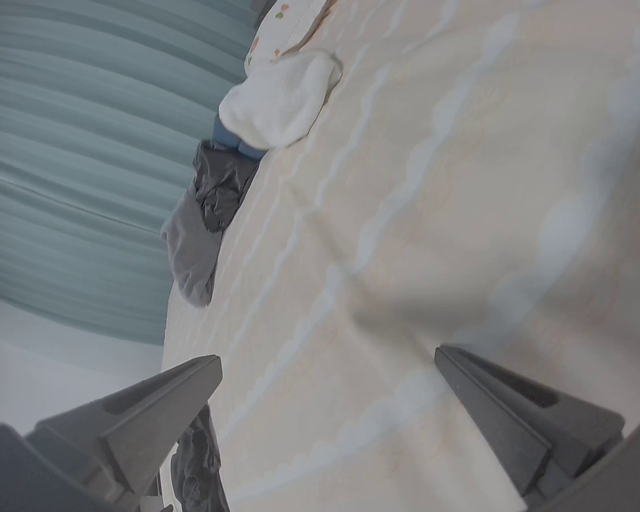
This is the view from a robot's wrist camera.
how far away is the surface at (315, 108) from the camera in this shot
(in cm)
Approximately 23.1 centimeters.
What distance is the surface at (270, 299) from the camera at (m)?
Around 0.216 meters.
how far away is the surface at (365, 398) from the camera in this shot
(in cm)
Roughly 10.8 centimeters from the viewpoint.
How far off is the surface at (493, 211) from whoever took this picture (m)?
About 0.079 meters from the camera.
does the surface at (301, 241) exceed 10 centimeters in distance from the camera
yes
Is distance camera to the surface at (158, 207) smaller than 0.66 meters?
no
